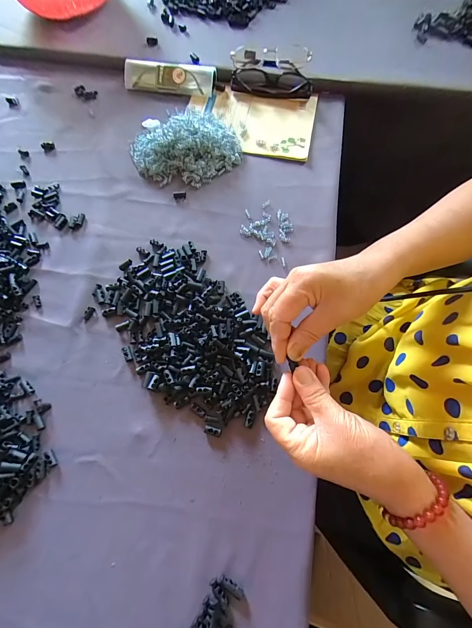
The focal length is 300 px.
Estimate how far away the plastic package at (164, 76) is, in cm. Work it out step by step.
Opposite edges: (124, 74), (215, 82)
Real size ≈ 15.2 cm
Size in pixels = sqrt((215 - 124)^2 + (82 - 74)^2) = 91 px
Distance = focal length * real size / size in pixels = 300 * 15.2 / 91 = 50.1 cm
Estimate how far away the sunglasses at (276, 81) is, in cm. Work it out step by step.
Opposite edges: (230, 81), (311, 86)
Real size ≈ 13.1 cm
Size in pixels = sqrt((311 - 230)^2 + (86 - 81)^2) = 81 px
Distance = focal length * real size / size in pixels = 300 * 13.1 / 81 = 48.5 cm
